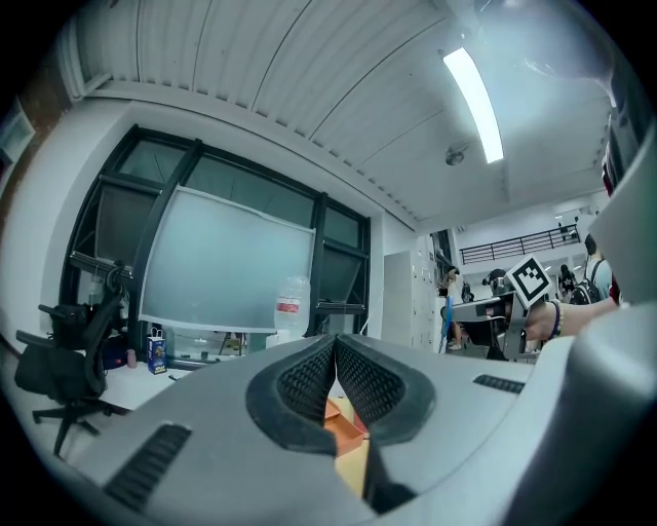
front-most of pixel (419, 193), pixel (317, 166) ... pixel (317, 166)
pixel (354, 141) depth value ... 1.52 metres
closest between pixel (327, 276) and pixel (449, 233) ... pixel (327, 276)
pixel (332, 311) z-depth ... 1.86 metres
distance camera to pixel (327, 317) ... 2.30 metres
3D distance between pixel (449, 233) and pixel (327, 317) ... 7.57 metres
